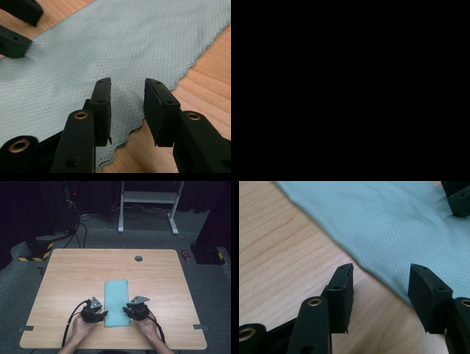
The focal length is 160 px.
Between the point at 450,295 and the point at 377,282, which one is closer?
the point at 450,295

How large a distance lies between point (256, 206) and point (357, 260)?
113mm

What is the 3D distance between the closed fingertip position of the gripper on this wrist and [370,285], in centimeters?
0.9

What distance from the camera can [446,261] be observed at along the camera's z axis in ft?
0.391

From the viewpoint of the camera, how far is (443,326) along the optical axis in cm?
6.8

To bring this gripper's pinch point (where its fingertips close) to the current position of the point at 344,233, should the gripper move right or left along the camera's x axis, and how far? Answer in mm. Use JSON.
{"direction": "left", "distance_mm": 26}

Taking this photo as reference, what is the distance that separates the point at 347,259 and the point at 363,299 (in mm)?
35

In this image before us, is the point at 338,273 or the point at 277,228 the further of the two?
the point at 277,228

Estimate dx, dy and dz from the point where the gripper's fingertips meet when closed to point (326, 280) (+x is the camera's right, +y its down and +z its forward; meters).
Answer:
(-0.038, 0.002, 0.005)

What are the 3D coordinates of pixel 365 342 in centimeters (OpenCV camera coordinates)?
(0.7, 4.7, 9.7)

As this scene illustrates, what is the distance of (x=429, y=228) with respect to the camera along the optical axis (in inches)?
5.26

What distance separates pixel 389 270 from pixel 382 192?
8.9 centimetres

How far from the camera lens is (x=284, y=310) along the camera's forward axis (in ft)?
0.356

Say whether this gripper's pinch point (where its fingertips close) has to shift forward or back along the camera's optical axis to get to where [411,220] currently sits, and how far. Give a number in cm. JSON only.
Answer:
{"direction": "forward", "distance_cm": 2.6}

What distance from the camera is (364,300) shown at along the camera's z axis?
0.109m

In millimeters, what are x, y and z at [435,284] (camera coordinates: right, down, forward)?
(37, 8, 69)

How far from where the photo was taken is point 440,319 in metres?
0.067

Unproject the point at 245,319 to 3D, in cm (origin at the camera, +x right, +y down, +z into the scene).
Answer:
(-7.1, 3.4, 10.7)

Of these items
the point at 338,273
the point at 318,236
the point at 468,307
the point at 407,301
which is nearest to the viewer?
the point at 468,307

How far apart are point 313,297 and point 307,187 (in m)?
0.136

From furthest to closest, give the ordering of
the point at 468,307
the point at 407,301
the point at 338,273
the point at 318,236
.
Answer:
the point at 318,236
the point at 407,301
the point at 338,273
the point at 468,307

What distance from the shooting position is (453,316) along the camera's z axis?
0.203 feet

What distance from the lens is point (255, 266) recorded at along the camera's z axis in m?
0.125

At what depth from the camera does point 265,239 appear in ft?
0.447

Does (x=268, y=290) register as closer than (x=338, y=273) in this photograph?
No

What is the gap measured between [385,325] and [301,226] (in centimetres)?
10.7
